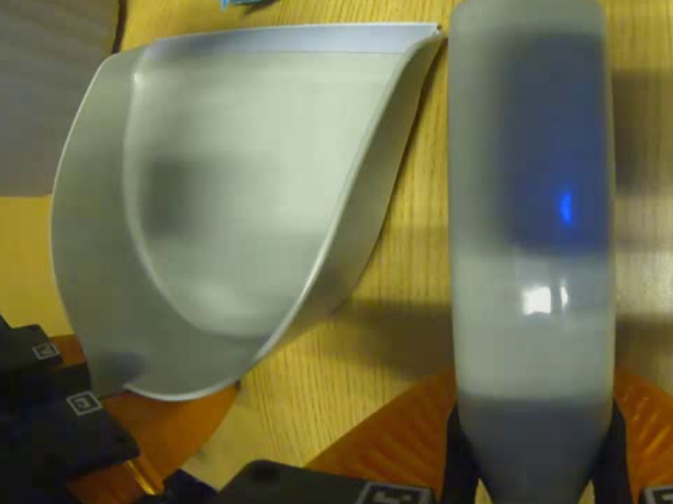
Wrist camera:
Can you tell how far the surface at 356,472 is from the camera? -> 0.091 meters.
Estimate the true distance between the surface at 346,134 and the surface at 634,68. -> Looks like 0.109 meters.
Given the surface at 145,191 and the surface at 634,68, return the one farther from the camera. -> The surface at 145,191 sits farther back.
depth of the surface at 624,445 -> I'd estimate 0.079 meters.
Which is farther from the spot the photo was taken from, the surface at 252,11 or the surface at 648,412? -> the surface at 252,11
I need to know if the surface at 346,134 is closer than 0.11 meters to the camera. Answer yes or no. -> no
